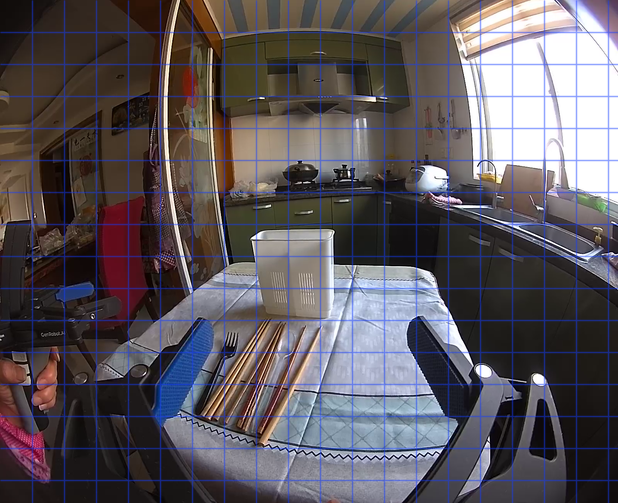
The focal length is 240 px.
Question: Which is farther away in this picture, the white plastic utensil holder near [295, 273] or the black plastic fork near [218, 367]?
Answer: the white plastic utensil holder

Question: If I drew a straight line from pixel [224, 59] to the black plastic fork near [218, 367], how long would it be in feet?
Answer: roughly 7.7 feet

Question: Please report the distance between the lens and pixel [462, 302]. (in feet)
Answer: roughly 3.1 feet

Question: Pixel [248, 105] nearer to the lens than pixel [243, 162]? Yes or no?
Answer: yes

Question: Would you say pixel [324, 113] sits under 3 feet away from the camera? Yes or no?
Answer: no

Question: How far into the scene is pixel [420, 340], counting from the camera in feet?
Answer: roughly 0.3 feet

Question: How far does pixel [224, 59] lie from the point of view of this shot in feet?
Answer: roughly 4.9 feet

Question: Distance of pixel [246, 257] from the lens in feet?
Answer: roughly 6.6 feet

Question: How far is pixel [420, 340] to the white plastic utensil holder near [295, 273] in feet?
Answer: roughly 1.1 feet

